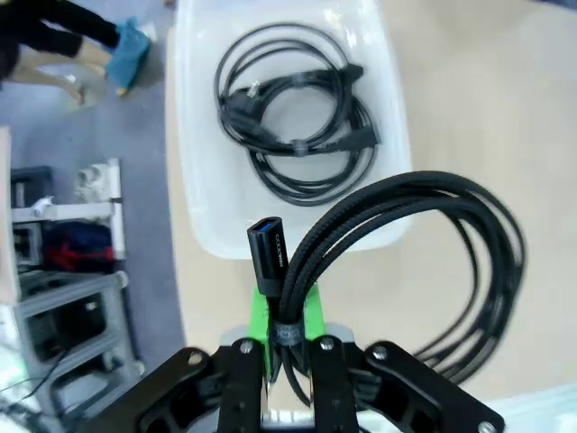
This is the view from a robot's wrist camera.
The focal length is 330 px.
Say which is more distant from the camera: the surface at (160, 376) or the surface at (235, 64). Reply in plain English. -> The surface at (235, 64) is farther.
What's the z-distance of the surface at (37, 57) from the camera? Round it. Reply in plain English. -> 1.03m from the camera.
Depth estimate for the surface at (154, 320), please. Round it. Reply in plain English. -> Close to 1.50m.
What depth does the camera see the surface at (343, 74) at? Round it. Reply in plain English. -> Close to 0.34m.
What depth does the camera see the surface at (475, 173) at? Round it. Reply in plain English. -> About 0.36m.
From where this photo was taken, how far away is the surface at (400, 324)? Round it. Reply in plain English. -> It's 0.39m away.
